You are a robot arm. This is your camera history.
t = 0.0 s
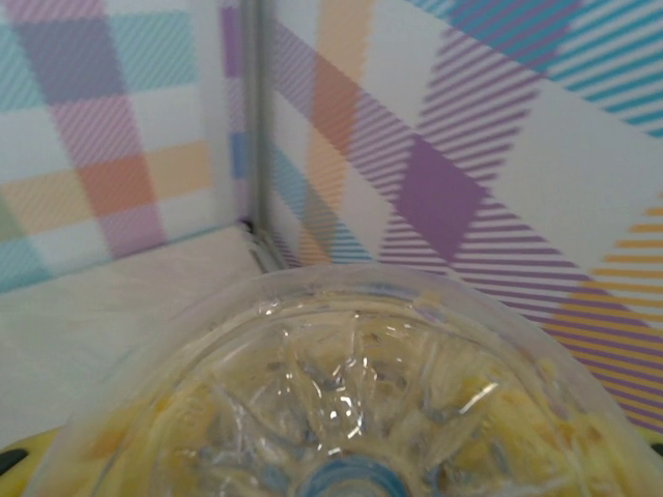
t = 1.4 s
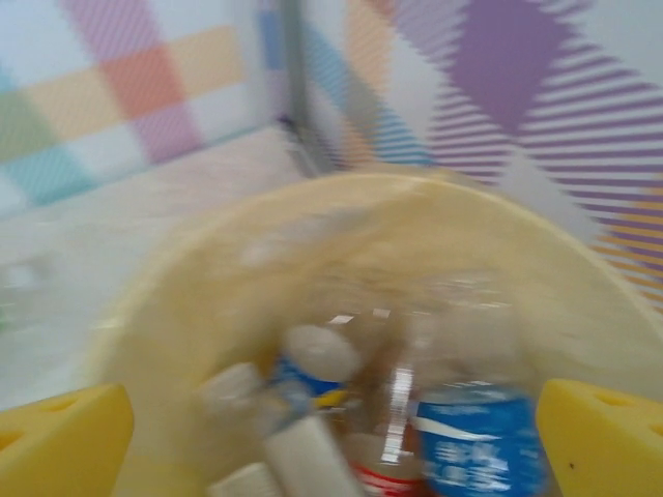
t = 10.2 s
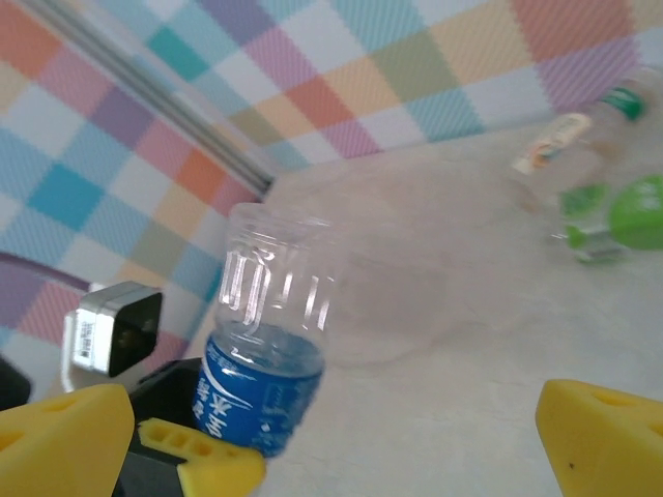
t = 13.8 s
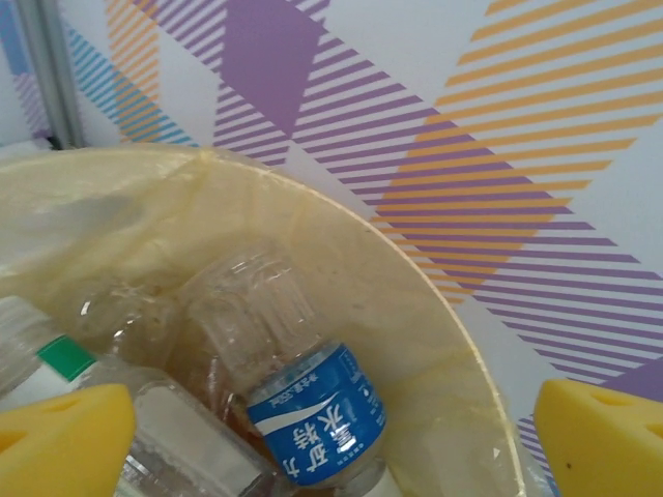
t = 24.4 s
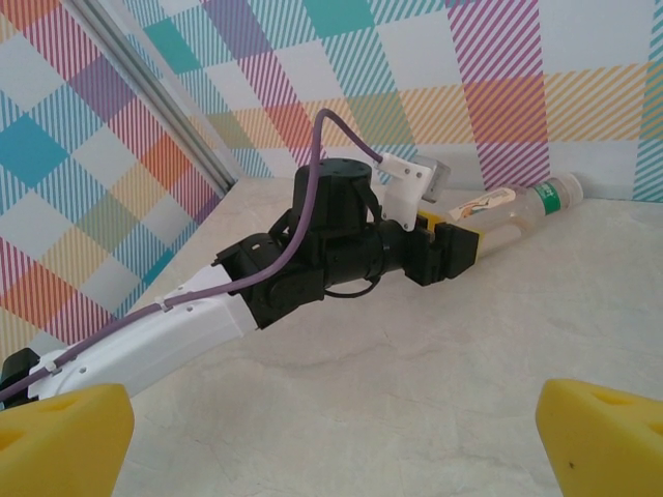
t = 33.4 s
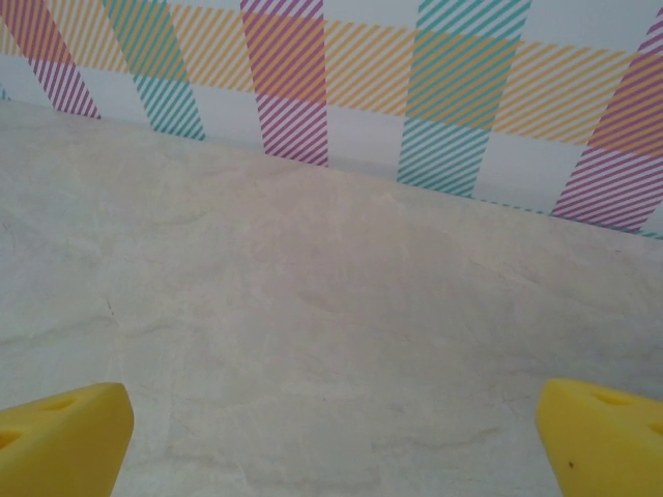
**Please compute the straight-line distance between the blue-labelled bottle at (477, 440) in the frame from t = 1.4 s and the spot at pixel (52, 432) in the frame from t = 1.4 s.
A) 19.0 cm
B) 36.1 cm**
A) 19.0 cm

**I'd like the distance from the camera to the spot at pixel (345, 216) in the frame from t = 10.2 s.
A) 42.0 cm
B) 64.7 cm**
B) 64.7 cm

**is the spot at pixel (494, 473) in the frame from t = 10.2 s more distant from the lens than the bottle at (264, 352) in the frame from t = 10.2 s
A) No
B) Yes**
B) Yes

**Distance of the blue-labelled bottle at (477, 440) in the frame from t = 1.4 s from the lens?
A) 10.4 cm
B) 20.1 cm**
B) 20.1 cm

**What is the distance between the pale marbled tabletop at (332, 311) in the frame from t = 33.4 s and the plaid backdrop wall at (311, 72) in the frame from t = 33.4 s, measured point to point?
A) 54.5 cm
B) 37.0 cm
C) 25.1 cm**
C) 25.1 cm

